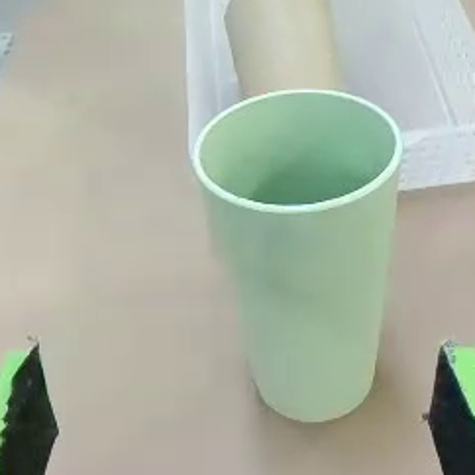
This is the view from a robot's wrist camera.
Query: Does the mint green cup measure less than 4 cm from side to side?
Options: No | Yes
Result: No
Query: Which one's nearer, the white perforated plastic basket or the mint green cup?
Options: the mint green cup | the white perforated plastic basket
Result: the mint green cup
